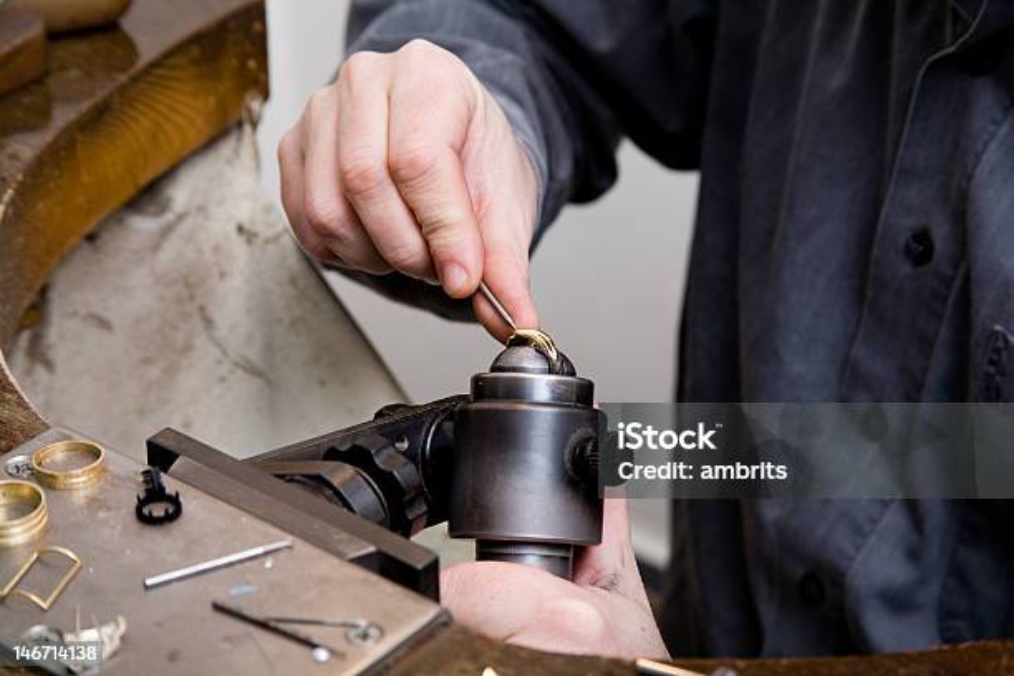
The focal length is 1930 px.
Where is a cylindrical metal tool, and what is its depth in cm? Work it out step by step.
Pixel: (527, 463)
Edges: (527, 345), (527, 562)
Span in the image = 562 - 345 = 217 px
True span ~ 8.1 cm
Depth = focal length * true span / span in the image = 1930 * 8.1 / 217 = 72.0 cm
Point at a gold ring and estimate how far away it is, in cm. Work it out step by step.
Pixel: (68, 474)
Edges: (32, 468), (105, 459)
Span in the image = sqrt((105 - 32)**2 + (468 - 459)**2) = 74 px
True span ~ 2.5 cm
Depth = focal length * true span / span in the image = 1930 * 2.5 / 74 = 65.2 cm
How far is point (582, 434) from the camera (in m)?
0.73
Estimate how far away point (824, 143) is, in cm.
100.0
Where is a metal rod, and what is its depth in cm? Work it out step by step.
Pixel: (216, 564)
Edges: (144, 584), (290, 542)
Span in the image = sqrt((290 - 144)**2 + (584 - 542)**2) = 152 px
True span ~ 4.8 cm
Depth = focal length * true span / span in the image = 1930 * 4.8 / 152 = 60.9 cm
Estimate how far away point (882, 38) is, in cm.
98.7
